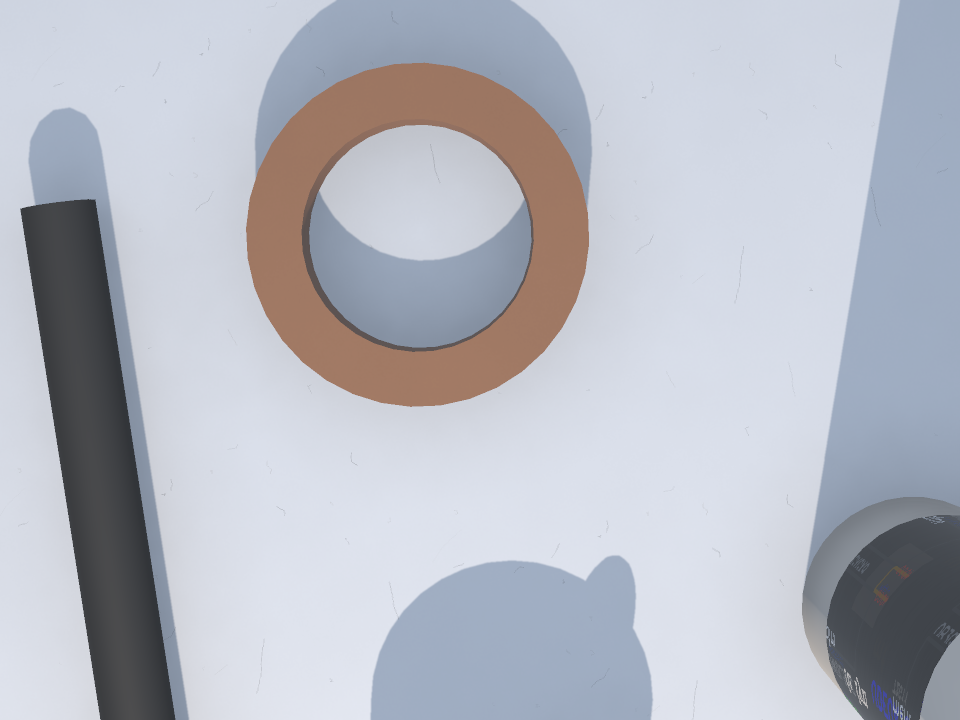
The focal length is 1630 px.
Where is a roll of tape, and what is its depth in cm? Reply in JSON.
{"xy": [304, 177], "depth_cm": 53.0}
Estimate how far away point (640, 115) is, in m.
0.553
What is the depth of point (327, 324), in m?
0.533
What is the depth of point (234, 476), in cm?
56.1
